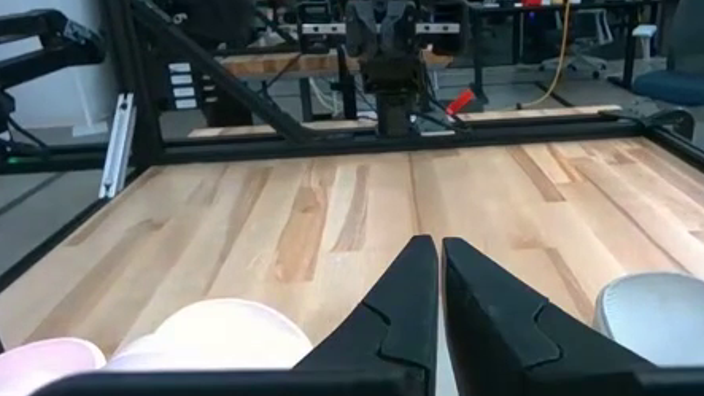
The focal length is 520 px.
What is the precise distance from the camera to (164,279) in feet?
1.578

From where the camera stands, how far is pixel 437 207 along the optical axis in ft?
1.863

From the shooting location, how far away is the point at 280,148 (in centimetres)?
76.1

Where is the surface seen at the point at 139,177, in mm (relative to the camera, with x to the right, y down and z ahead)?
(-288, -29, 735)

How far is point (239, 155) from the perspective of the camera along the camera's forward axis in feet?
2.528

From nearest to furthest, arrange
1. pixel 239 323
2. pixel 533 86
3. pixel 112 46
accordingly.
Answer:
1. pixel 239 323
2. pixel 112 46
3. pixel 533 86

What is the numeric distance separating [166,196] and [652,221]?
55.5 centimetres

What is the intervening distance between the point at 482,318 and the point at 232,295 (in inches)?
15.54

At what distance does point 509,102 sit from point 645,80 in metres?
1.432

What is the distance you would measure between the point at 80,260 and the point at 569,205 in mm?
499

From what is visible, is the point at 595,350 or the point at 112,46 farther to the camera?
the point at 112,46

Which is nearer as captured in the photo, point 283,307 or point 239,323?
point 239,323

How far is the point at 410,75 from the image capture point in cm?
70.0

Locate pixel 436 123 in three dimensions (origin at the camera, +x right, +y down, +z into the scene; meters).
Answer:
(0.127, -0.112, 0.764)

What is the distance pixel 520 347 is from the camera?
0.202 feet

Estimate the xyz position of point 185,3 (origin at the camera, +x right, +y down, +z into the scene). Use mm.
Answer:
(-589, -690, 1862)

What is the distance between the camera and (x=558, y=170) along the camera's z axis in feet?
2.080

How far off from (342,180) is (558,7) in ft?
13.253

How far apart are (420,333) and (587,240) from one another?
46.1cm

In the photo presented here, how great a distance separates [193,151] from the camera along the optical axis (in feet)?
2.538

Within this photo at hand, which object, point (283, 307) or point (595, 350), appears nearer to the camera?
point (595, 350)

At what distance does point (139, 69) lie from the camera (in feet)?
2.370

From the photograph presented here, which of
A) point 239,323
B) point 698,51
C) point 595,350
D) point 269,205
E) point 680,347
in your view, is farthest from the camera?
point 698,51
